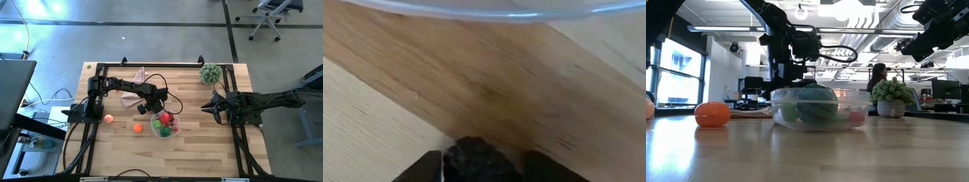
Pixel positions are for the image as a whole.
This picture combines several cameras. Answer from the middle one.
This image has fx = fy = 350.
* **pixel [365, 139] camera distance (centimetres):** 11.1
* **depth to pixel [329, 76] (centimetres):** 10.8
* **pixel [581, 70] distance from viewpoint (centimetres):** 10.6
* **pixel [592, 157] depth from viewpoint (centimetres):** 11.0
